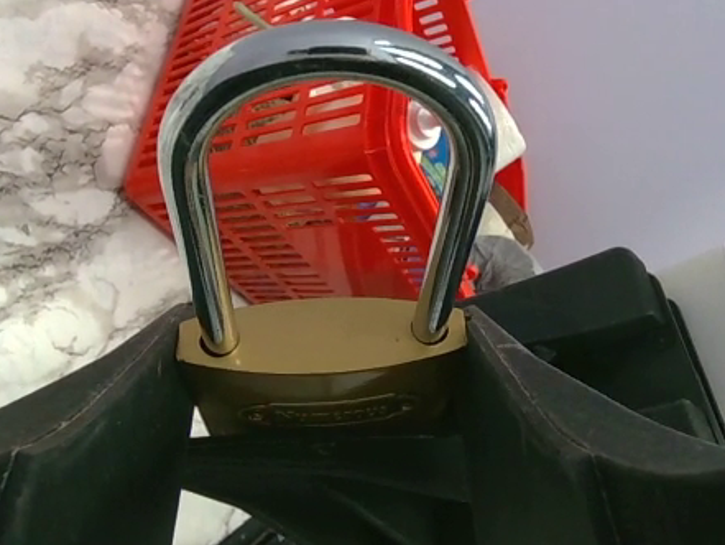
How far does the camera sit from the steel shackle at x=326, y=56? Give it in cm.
Maybe 8.2 cm.

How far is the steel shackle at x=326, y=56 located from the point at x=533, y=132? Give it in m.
The distance is about 0.785 m.

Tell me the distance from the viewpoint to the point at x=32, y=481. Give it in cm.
The depth is 6.8 cm.

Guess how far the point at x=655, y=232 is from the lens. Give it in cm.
It's about 78.2 cm away.

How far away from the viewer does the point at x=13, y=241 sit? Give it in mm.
Maybe 395 mm.

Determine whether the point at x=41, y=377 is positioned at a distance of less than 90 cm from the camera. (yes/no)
yes

